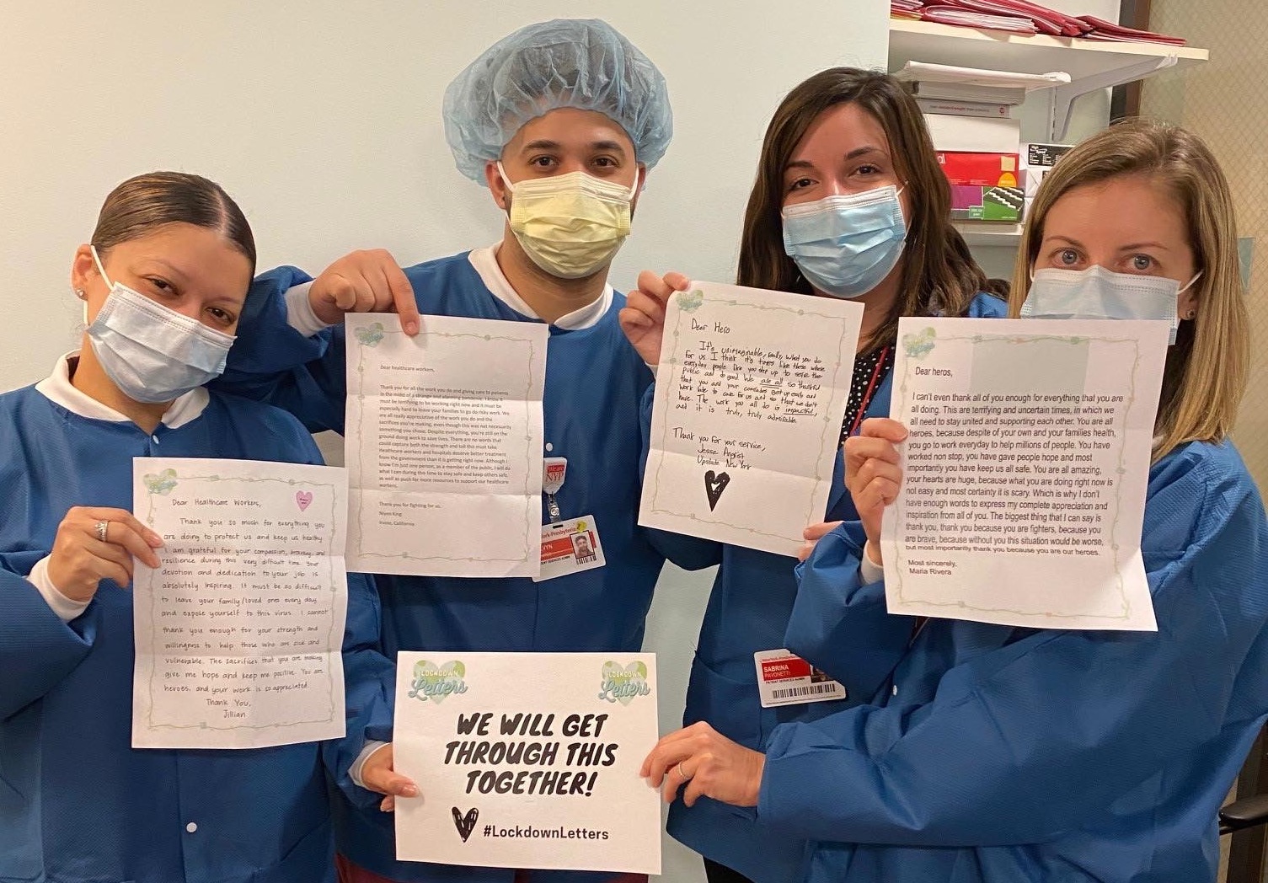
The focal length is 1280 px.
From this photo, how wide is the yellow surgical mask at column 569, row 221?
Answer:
14cm
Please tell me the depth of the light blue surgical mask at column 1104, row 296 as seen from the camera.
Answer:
125cm
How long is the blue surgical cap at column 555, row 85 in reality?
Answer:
27cm
